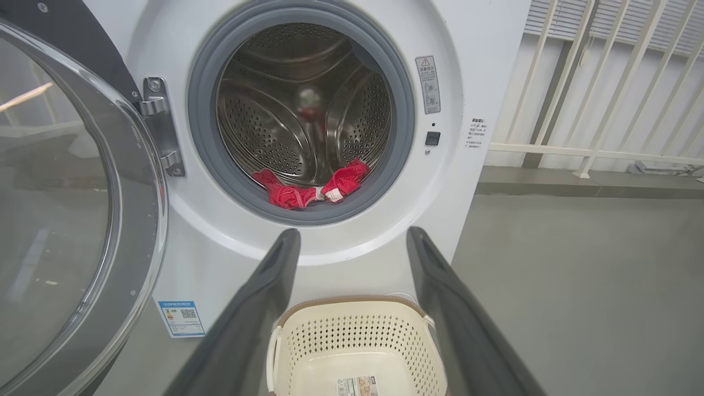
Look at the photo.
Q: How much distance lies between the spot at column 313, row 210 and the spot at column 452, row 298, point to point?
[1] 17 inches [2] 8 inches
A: 1
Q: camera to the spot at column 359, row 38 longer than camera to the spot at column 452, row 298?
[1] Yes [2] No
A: 1
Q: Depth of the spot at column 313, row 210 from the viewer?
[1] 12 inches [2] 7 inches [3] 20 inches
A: 3
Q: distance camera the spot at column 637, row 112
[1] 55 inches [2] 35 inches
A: 1
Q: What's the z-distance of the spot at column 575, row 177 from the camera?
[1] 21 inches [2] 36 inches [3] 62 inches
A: 3
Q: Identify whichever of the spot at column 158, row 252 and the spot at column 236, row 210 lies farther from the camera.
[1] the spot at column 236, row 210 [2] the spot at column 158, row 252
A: 1
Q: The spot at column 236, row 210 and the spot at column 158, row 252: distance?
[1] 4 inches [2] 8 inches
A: 2
